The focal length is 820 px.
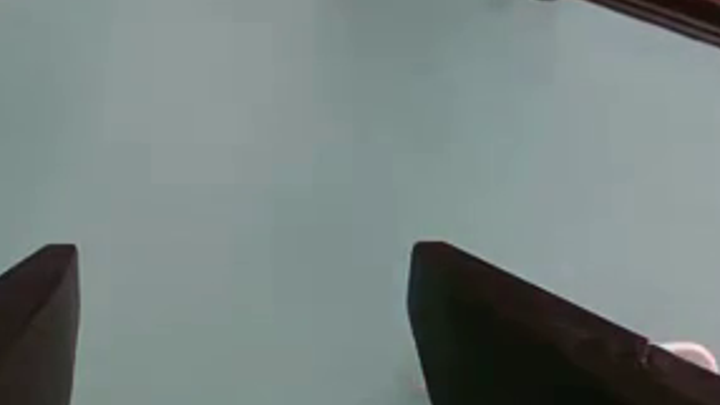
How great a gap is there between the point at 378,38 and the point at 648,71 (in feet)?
0.554

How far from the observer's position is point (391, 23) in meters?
0.461

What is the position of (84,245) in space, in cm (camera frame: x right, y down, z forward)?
(-10.5, 1.7, 30.0)

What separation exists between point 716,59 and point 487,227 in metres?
0.249

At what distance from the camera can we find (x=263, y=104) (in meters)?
0.385

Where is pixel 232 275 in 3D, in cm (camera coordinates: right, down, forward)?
(-5.0, 2.8, 31.8)

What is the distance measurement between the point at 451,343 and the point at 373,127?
30.7 centimetres

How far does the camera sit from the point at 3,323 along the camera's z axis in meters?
0.074

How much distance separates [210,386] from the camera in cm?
28.3

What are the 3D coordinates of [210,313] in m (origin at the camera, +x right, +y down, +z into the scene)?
(-0.056, 0.041, 0.303)

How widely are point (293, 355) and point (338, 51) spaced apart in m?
0.184

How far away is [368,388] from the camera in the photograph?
308mm

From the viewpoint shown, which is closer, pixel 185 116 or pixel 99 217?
pixel 99 217

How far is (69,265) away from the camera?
9.3 centimetres

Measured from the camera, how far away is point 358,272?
34.1 cm

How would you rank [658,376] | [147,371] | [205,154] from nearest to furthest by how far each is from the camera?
[658,376]
[147,371]
[205,154]

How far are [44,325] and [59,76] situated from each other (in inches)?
11.83

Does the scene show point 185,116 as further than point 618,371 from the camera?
Yes

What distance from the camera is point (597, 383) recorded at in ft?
0.248

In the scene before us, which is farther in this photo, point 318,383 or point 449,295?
point 318,383

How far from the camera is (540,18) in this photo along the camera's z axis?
514 millimetres

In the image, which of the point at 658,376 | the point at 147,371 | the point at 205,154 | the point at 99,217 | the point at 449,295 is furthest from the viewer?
the point at 205,154

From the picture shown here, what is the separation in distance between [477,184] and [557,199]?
0.041 m
